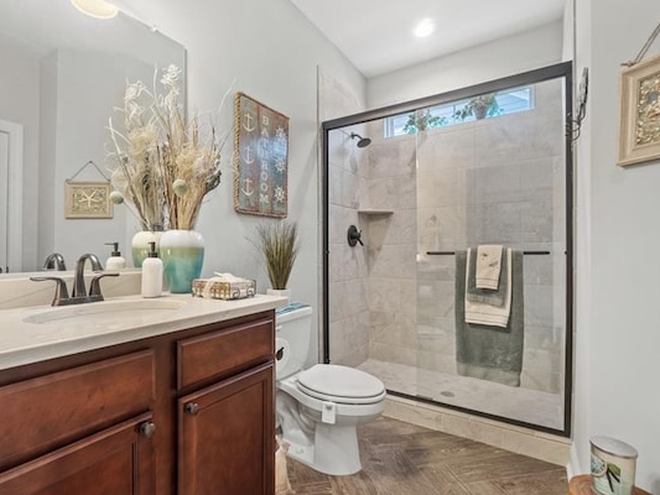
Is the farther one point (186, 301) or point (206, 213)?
point (206, 213)

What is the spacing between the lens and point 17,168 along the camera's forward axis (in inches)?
42.2

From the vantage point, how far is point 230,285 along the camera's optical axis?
121cm

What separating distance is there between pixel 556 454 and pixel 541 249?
1.20 metres

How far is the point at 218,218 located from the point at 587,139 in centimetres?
162

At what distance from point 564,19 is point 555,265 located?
1.63 meters

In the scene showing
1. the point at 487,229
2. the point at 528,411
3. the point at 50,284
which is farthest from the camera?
the point at 487,229

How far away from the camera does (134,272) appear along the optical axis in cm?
134

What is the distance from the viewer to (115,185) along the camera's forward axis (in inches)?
52.6

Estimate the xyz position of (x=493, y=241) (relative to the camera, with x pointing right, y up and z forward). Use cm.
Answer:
(112, 4, 248)

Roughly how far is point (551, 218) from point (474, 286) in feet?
2.23

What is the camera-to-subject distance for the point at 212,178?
1.46 m

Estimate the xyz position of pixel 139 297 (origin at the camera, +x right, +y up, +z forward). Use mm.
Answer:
(-702, -184, 1248)

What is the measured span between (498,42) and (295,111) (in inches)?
65.9

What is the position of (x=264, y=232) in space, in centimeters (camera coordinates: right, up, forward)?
(-39, 9, 206)

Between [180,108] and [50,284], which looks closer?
[50,284]

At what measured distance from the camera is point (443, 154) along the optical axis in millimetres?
2742

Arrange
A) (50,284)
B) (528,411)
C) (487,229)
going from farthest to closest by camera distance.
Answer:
(487,229)
(528,411)
(50,284)

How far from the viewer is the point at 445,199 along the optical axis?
8.90 feet

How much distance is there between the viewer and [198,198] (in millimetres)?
1419

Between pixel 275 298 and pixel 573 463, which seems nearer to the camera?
pixel 275 298

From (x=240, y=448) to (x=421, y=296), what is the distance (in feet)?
6.69

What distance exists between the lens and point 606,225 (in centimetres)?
126
